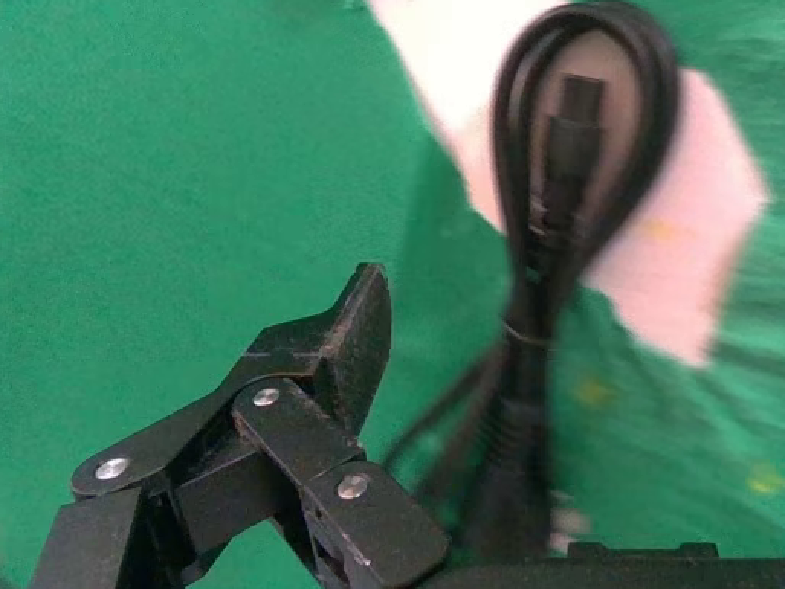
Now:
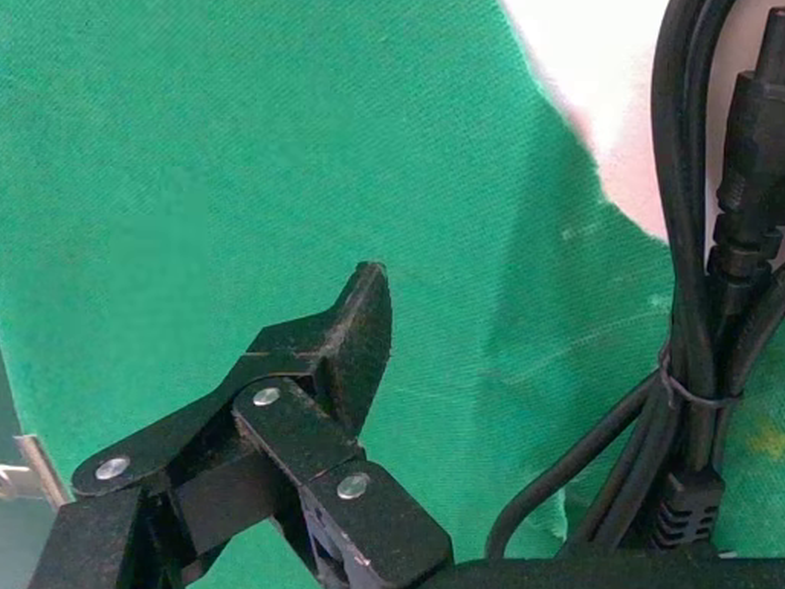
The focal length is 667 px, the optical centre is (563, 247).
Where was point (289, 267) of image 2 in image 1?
[231, 270]
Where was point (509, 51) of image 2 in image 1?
[407, 102]
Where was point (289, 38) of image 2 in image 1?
[251, 91]
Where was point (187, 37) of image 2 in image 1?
[172, 88]
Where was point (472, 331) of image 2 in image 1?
hidden
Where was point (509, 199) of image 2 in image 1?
[404, 208]
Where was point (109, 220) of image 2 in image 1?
[79, 235]
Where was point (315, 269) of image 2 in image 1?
[252, 270]
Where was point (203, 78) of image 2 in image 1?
[180, 119]
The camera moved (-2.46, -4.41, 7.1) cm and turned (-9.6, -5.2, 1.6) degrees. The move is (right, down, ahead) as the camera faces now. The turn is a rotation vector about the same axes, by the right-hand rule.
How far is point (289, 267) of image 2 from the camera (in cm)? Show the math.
In image 1: (231, 270)
Lens distortion: small
With the camera's turn undone = (231, 270) rotated by (9.6, 5.2, -1.6) degrees = (301, 167)
Parallax in y = 167 - 267 = -100 px
Pixels from centre = 167 - 247 = -80 px
Depth = (focal length * move down - pixels from centre * move ahead) / parallax = (667 * (-4.41) - (-80) * 7.1) / (-100) = (-2941.47 - (-568)) / (-100) = -2373.47 / (-100) = 23.7 cm
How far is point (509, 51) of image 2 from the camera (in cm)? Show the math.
In image 1: (407, 102)
Lens distortion: small
With the camera's turn undone = (407, 102) rotated by (9.6, 5.2, -1.6) degrees = (458, -13)
Parallax in y = -13 - 51 = -64 px
Pixels from centre = -13 - 247 = -260 px
Depth = (focal length * move down - pixels from centre * move ahead) / parallax = (667 * (-4.41) - (-260) * 7.1) / (-64) = (-2941.47 - (-1846)) / (-64) = -1095.47 / (-64) = 17.1 cm
